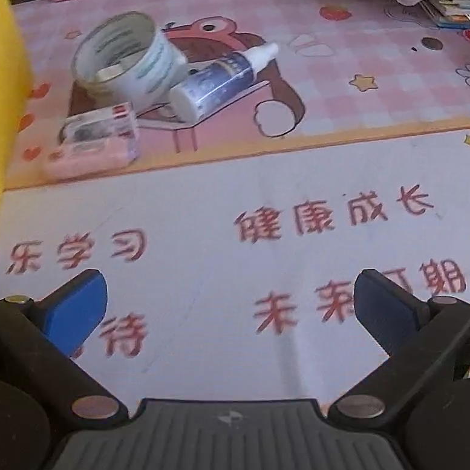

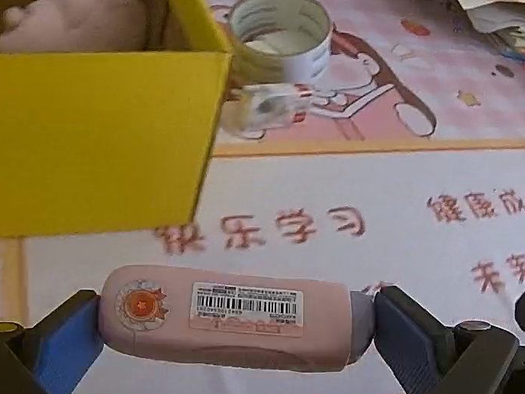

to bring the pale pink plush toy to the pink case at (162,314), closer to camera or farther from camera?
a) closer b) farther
a) closer

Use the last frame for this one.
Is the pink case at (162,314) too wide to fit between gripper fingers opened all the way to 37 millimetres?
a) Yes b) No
b) No

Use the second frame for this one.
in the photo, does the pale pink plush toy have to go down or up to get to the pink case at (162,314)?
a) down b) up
a) down

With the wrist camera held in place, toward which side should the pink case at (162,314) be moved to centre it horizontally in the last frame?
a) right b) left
a) right

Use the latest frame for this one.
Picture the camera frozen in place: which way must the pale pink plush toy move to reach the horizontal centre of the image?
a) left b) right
b) right

